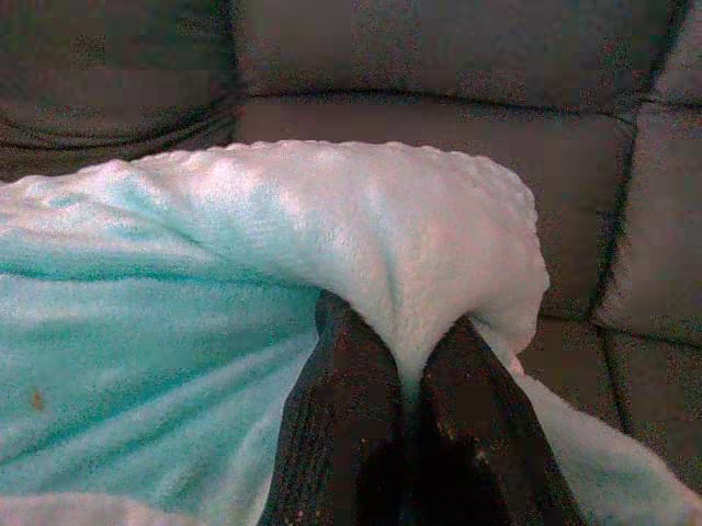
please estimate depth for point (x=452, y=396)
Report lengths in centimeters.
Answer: Roughly 6.4 cm from the viewpoint.
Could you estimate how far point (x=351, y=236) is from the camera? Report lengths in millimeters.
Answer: That's 79 mm.
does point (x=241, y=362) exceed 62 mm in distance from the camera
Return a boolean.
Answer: True
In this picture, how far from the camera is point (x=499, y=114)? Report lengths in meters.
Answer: It's roughly 0.537 m from the lens.
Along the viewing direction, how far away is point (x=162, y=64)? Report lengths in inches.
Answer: Point (x=162, y=64) sits about 23.3 in away.
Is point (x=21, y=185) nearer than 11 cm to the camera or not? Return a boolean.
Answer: False
